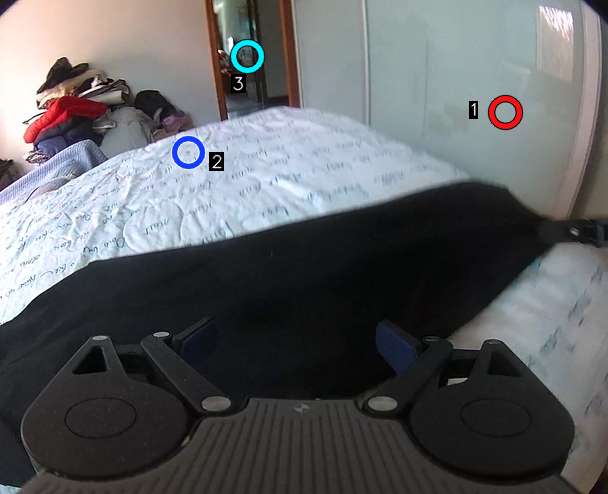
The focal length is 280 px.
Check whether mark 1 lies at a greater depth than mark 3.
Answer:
No
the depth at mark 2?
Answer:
The depth is 19.8in.
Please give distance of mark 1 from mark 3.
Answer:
Close to 172.7in.
